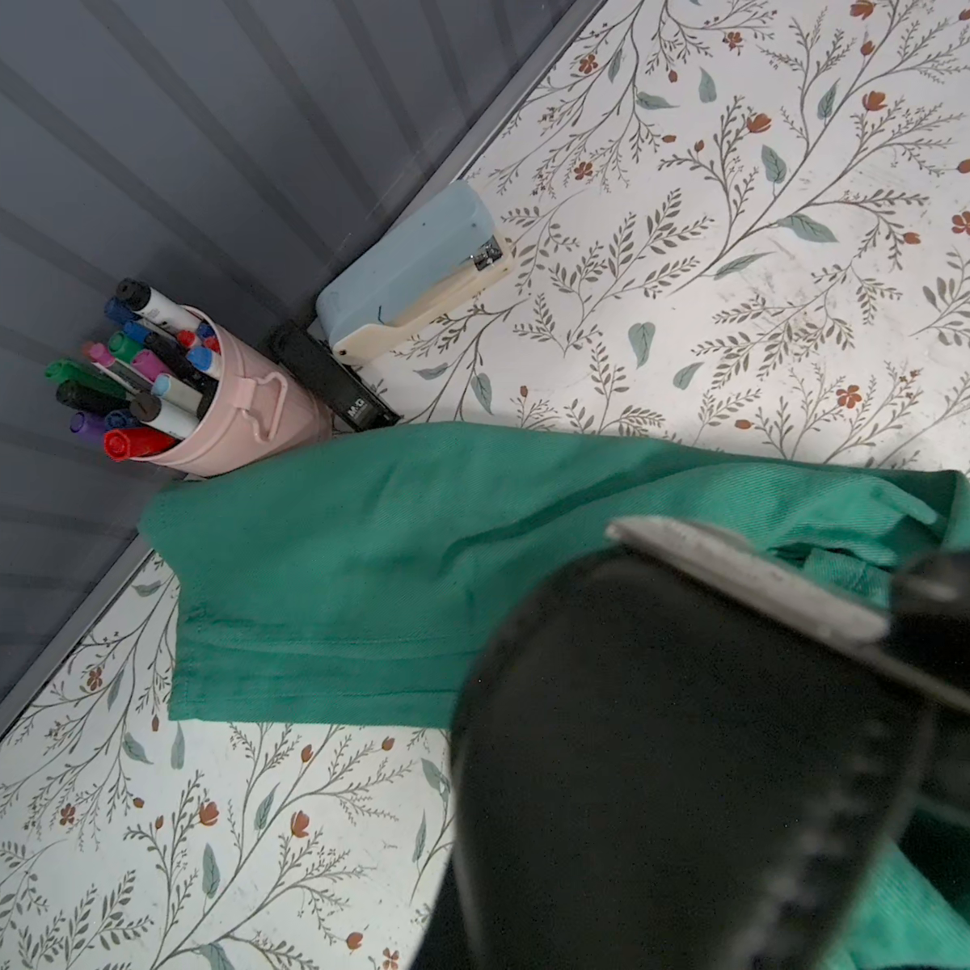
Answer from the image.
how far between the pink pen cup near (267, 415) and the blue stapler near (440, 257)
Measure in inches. 6.0 in.
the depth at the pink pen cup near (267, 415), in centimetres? 35.5 cm.
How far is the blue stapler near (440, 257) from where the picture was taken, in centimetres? 37.7 cm.
